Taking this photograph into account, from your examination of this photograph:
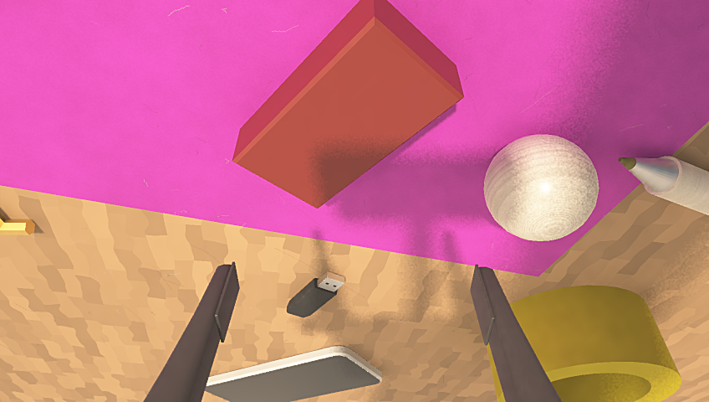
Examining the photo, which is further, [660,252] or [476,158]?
[660,252]

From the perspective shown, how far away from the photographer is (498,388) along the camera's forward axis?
299 mm

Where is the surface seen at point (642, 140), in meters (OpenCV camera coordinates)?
(0.122, -0.026, 0.197)

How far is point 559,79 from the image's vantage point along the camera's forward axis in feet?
0.573

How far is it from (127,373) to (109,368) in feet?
0.053

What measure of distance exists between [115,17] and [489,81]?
13.3cm

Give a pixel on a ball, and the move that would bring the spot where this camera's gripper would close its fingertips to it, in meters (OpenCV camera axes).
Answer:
(541,188), offset (0.067, -0.024, 0.047)

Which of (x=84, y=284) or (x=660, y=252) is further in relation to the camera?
(x=84, y=284)

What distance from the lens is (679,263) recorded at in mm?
269

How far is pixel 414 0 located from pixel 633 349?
0.753ft

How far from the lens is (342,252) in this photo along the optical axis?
261 mm

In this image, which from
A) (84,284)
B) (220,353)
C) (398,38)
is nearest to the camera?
(398,38)

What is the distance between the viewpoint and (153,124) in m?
0.191

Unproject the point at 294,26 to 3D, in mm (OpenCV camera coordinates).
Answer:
(-20, -59, 159)

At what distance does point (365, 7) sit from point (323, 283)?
0.171 meters

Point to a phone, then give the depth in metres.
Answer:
[296,377], 0.380 metres

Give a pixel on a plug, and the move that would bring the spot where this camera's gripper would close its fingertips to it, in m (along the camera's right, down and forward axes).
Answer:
(315, 295), offset (-0.024, 0.037, 0.161)

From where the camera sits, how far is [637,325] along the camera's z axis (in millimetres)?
273

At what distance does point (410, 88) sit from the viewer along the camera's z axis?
15.1 cm

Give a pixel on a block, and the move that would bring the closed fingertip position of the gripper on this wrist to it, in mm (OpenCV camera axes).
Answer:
[349, 105], offset (-2, -52, 36)

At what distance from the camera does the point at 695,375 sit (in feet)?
1.307

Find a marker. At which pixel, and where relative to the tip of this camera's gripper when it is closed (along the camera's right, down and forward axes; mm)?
(672, 180), offset (132, -28, 73)
